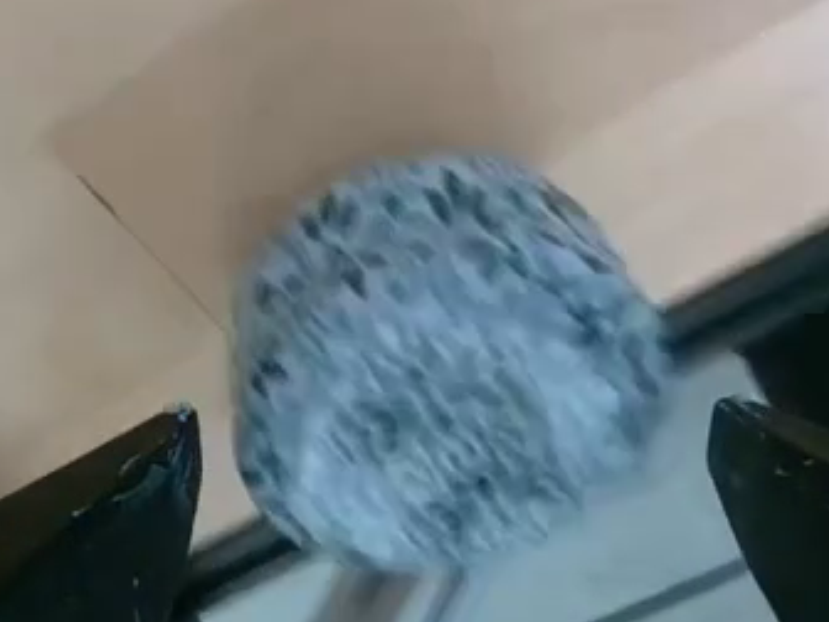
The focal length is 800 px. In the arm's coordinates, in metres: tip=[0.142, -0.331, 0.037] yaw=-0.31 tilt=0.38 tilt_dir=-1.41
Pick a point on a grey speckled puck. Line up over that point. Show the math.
Grey speckled puck: pixel (445, 359)
Where the gripper would land: (450, 431)
Offset right in the picture ~ -0.002 m
Offset up in the picture ~ 0.016 m
Picture right, in the arm's axes = (cos(yaw), sin(yaw)) = (cos(-0.31), sin(-0.31)) = (0.952, -0.305)
Picture up, in the arm's axes = (-sin(yaw), cos(yaw)) = (0.305, 0.952)
Move = offset right * picture right + offset up * picture up = -0.002 * (0.952, -0.305) + 0.016 * (0.305, 0.952) = (0.003, 0.016) m
Target = tip + move = (0.142, -0.331) + (0.003, 0.016) = (0.145, -0.315) m
Length of the move = sqrt(0.003**2 + 0.016**2) = 0.016 m
Lined up before the move (within 0.02 m)? 0.016 < 0.02, so yes
